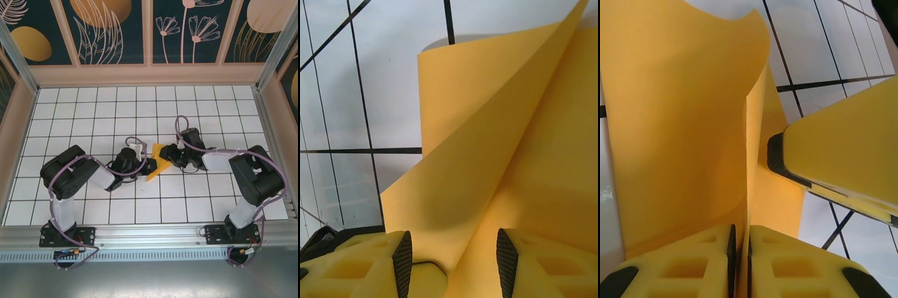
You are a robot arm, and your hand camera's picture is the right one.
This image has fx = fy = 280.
Is the gap between the fingertips and the paper at [682, 121] smaller than 10 centimeters? Answer: Yes
